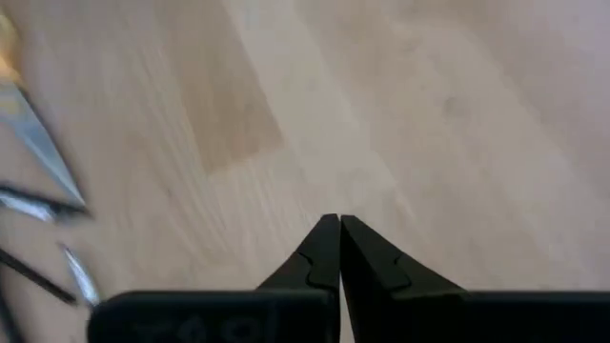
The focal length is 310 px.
Prompt: What's the camera depth reading for point x=116, y=273?
1: 793 mm
2: 461 mm
3: 268 mm
4: 156 mm
Response: 4

Prompt: Need depth of point x=157, y=125 from the camera.
1: 187 mm
2: 332 mm
Response: 1

Prompt: Point x=493, y=198 closer than 71 mm to the lens?
1: Yes
2: No
Response: 2

